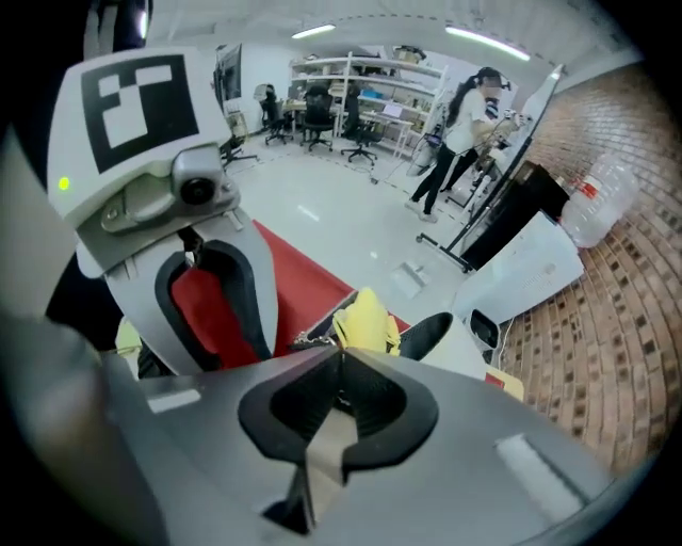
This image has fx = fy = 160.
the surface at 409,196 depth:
75.4 in
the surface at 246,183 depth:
69.6 in
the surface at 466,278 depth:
48.9 in
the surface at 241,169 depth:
79.1 in
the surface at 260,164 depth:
82.4 in
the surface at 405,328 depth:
7.6 in
